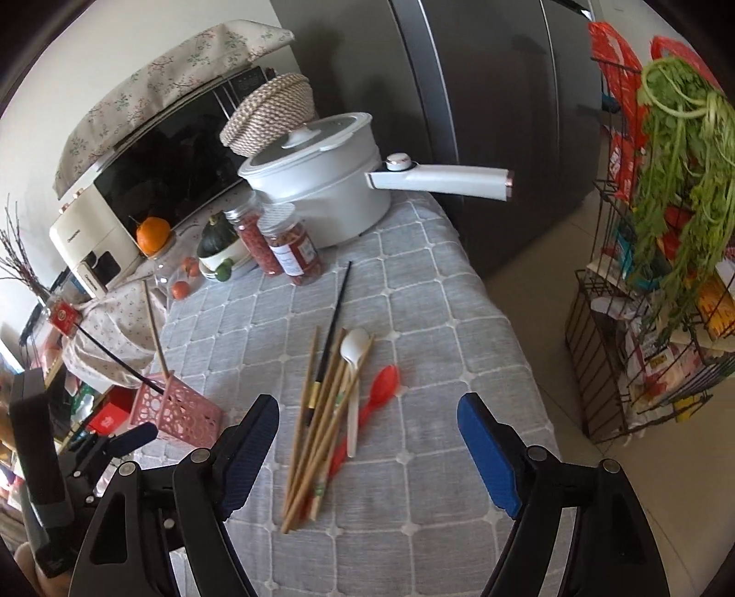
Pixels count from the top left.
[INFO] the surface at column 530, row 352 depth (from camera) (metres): 0.564
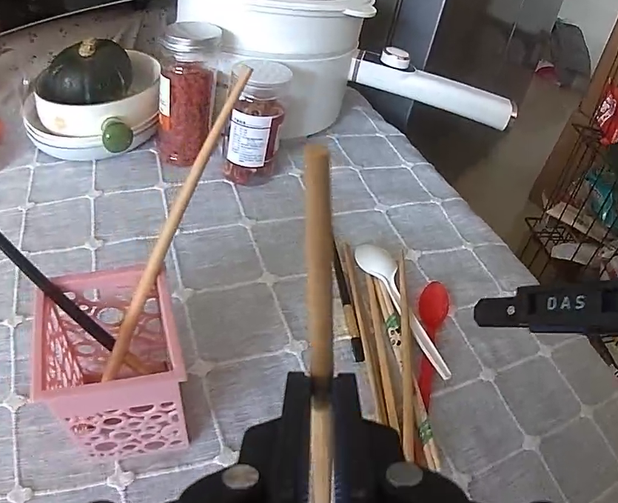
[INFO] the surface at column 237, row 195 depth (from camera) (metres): 0.453
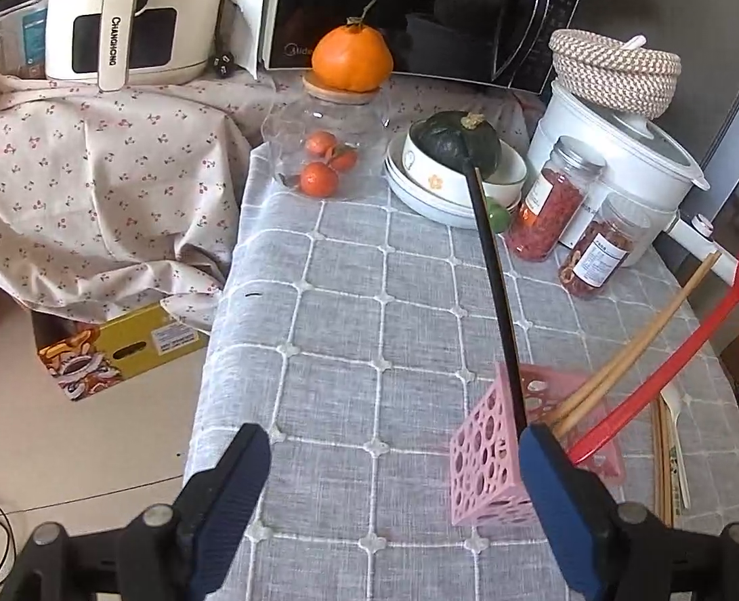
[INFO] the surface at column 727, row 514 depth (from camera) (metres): 0.263
